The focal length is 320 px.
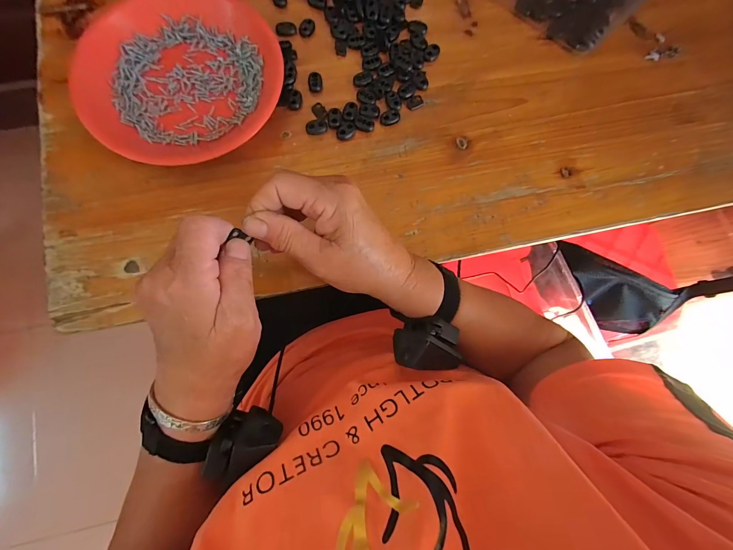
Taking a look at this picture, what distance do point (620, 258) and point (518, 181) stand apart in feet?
1.531

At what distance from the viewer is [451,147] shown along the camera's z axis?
340 mm

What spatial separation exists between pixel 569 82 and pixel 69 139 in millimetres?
537

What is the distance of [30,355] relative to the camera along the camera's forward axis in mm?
1251

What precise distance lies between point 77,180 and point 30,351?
144.3cm

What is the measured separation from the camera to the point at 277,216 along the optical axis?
21.3 cm

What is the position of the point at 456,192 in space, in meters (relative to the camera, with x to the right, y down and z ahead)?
(0.094, -0.086, 0.332)

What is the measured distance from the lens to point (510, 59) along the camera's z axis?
0.362 m

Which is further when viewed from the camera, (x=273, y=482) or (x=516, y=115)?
(x=516, y=115)

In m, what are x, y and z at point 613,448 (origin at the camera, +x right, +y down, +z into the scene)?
(0.140, 0.098, 0.181)

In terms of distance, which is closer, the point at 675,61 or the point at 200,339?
the point at 200,339

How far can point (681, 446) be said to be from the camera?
6.67 inches

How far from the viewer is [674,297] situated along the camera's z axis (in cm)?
55.9

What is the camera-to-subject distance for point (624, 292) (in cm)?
56.5

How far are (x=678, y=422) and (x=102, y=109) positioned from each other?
520 mm

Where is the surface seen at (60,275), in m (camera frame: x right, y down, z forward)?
(-0.283, 0.001, 0.294)

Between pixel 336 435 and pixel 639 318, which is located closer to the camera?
pixel 336 435

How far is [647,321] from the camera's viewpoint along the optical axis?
0.595m

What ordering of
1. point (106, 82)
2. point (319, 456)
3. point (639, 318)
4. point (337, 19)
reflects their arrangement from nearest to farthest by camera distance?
point (319, 456), point (106, 82), point (337, 19), point (639, 318)

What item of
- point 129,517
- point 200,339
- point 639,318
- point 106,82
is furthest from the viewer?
point 639,318

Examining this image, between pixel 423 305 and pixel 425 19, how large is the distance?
0.334m

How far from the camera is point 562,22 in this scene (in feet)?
1.210

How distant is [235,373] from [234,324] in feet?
0.133
